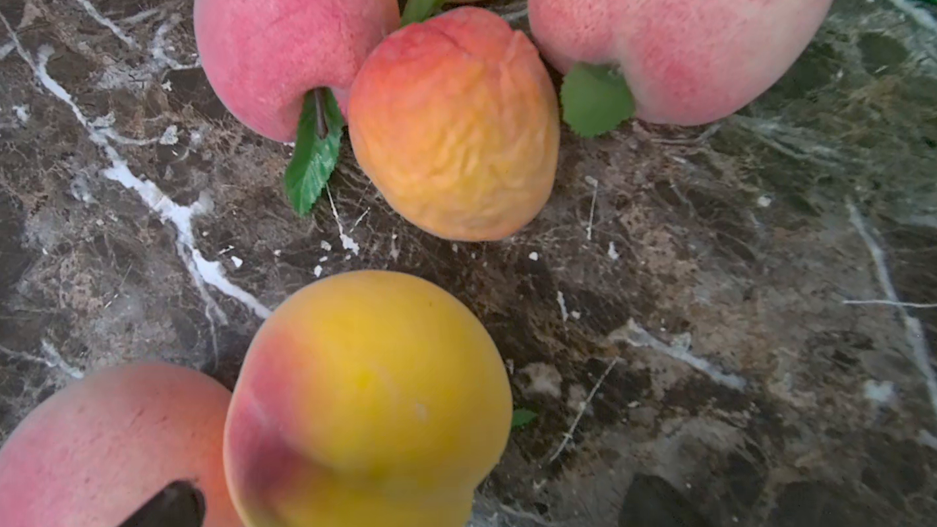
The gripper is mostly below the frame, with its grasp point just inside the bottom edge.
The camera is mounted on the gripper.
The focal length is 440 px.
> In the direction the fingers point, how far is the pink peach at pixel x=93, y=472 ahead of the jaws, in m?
0.015 m
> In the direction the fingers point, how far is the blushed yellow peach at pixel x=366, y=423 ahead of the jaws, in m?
0.010 m
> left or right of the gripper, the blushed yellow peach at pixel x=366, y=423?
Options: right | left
left
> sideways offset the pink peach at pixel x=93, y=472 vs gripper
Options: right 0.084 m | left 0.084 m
left 0.084 m
